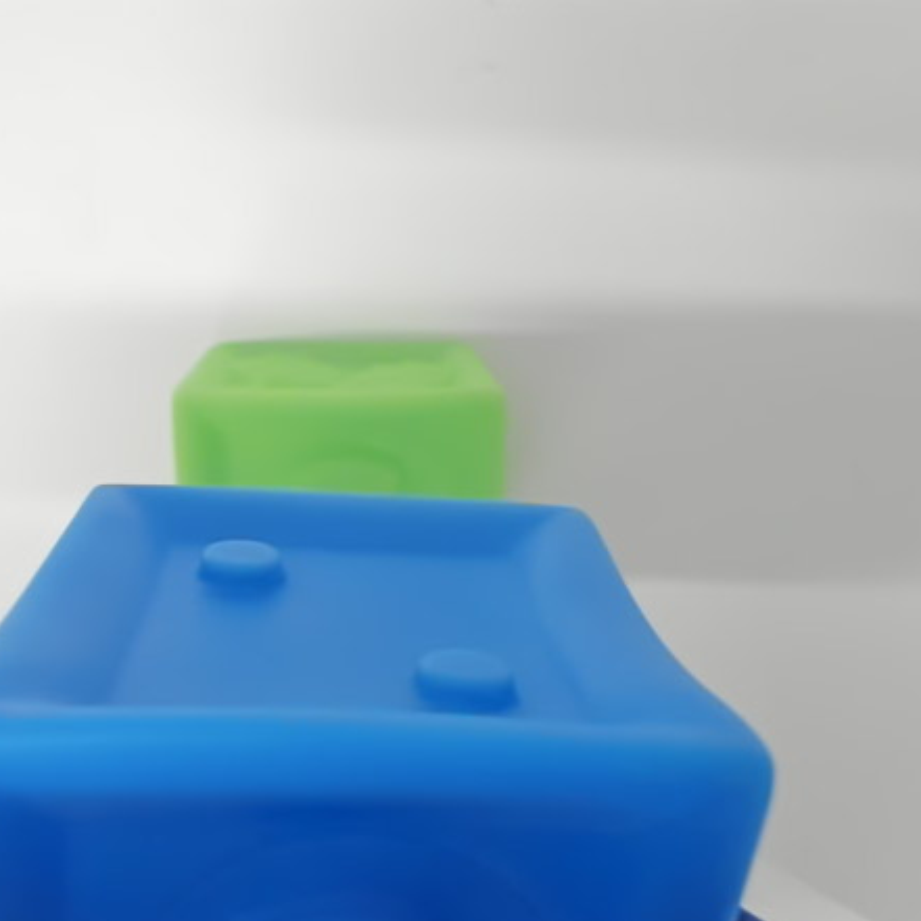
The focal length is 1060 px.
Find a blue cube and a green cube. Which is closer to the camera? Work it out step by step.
Blue cube: at (282, 746), depth ≈ 6.9 cm
Green cube: at (314, 416), depth ≈ 17.2 cm
Compare the depths: 6.9 < 17.2
Closer: blue cube
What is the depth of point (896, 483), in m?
0.226
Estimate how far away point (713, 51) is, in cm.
20.3
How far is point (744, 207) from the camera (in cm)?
21.1
